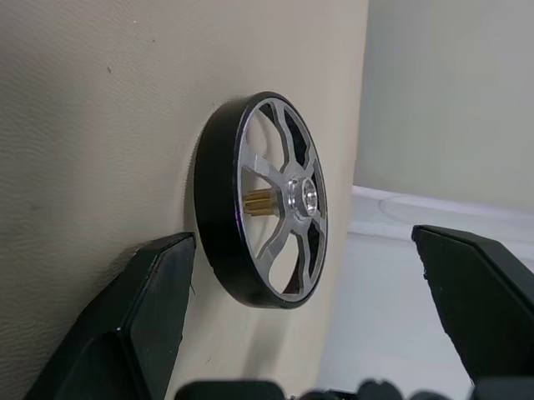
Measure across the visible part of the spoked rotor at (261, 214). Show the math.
Real size: about 7.7 cm
Edge pixels: (251, 97), (269, 307)
Size in pixels = sqrt((269 - 251)^2 + (307 - 97)^2) = 211 px
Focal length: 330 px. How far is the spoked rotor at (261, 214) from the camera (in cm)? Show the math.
Depth = focal length * real size / size in pixels = 330 * 7.7 / 211 = 12.0 cm
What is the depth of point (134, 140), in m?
0.086
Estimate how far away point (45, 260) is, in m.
0.067
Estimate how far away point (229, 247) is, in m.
0.106
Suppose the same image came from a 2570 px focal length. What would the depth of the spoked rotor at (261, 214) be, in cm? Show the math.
Depth = focal length * real size / size in pixels = 2570 * 7.7 / 211 = 93.8 cm
